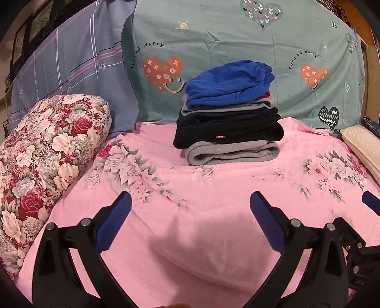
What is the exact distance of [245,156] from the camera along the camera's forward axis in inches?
12.90

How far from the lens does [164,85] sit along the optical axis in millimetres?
480

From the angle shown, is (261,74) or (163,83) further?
(163,83)

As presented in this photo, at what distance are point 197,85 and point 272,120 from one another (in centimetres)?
19.8

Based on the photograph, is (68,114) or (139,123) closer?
(68,114)

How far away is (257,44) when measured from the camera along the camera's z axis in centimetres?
35.7

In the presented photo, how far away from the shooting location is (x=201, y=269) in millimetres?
153

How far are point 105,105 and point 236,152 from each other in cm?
43.7

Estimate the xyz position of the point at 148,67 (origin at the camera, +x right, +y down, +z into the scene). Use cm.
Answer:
(-14.8, -29.5, 44.6)

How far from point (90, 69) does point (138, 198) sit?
22.05 inches

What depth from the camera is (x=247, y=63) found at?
31.9 cm

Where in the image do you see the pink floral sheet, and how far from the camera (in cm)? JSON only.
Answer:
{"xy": [213, 189], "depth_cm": 27.9}

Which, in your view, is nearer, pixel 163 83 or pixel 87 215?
pixel 87 215

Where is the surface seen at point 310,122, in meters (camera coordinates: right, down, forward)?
(0.504, -0.119, 0.454)

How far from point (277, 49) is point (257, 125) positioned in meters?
0.336

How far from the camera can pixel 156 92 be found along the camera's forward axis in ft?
1.675

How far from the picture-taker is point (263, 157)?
32.8 centimetres

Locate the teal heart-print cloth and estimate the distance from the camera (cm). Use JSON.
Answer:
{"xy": [237, 35], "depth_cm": 35.0}

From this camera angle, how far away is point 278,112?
1.517ft

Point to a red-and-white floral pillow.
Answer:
(45,151)
